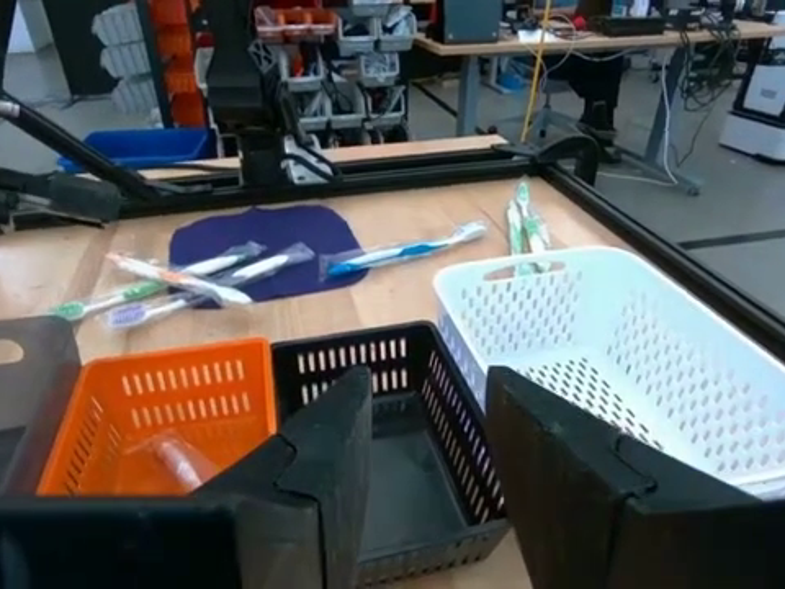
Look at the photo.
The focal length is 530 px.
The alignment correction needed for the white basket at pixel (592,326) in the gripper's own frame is 151 millimetres right and 103 millimetres down.
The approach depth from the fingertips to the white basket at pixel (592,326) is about 265 millimetres.
